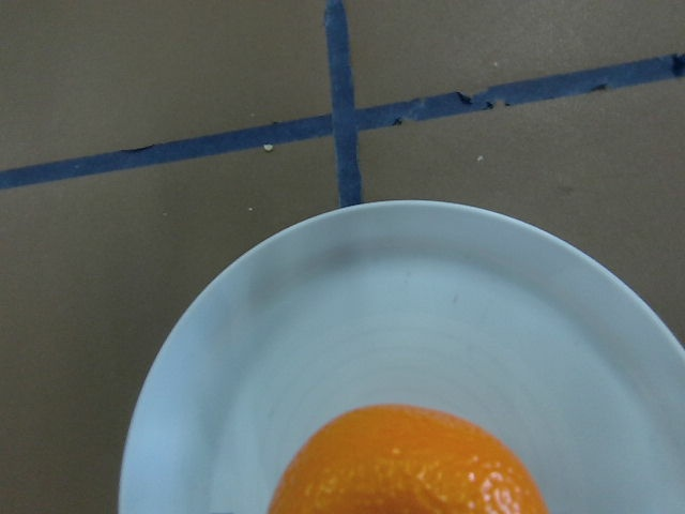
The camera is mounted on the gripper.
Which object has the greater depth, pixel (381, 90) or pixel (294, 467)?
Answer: pixel (381, 90)
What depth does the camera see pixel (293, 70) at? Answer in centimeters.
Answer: 21.6
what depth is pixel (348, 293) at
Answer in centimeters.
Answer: 18.2
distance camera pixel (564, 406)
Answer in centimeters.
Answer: 15.9
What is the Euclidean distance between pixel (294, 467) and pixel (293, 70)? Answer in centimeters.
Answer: 16.0
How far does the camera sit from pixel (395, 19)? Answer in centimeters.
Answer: 21.1
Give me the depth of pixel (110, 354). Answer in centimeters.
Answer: 20.3
